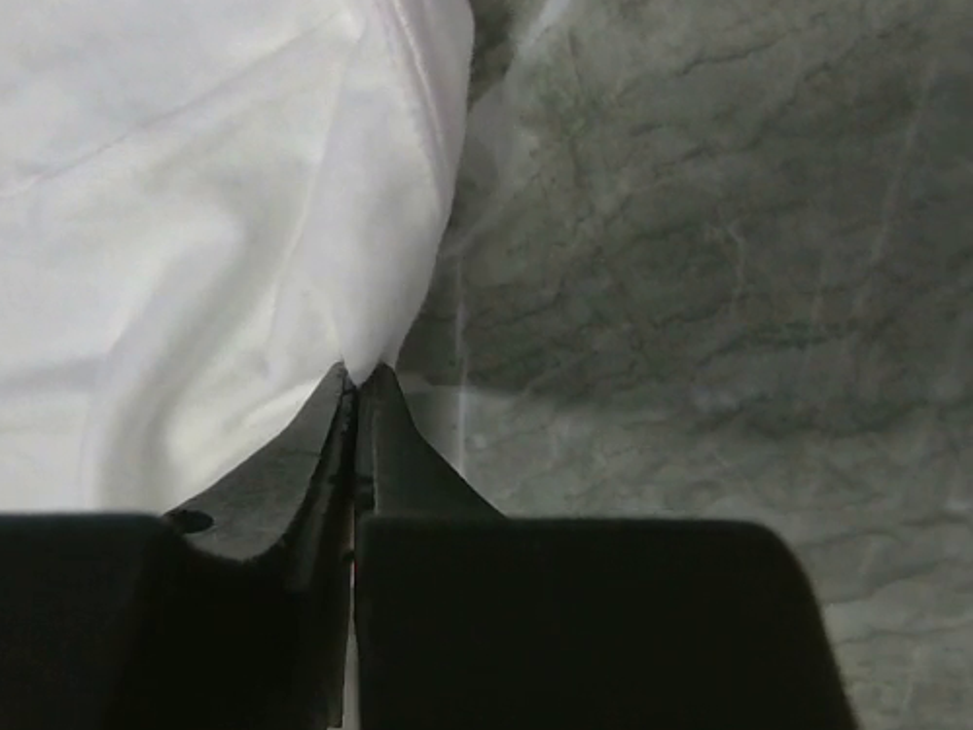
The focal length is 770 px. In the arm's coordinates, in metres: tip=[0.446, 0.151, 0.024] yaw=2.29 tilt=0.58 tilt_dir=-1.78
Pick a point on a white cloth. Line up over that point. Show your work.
White cloth: at (108, 96)
Going straight down, the gripper lands at: (379, 362)
Offset right in the picture ≈ -0.057 m
Offset up in the picture ≈ 0.051 m
Picture right, in the arm's axes = (cos(yaw), sin(yaw)) = (cos(2.29), sin(2.29)) = (-0.659, 0.752)
Picture up, in the arm's axes = (-sin(yaw), cos(yaw)) = (-0.752, -0.659)
Move = offset right × picture right + offset up × picture up = -0.057 × (-0.659, 0.752) + 0.051 × (-0.752, -0.659) = (-0.001, -0.076) m
New position = tip + move = (0.446, 0.151) + (-0.001, -0.076) = (0.445, 0.075) m
Distance to move = √((-0.001)² + (-0.076)²) = 0.076 m
Lined up before moving (within 0.02 m)? 0.076 ≥ 0.02, so no
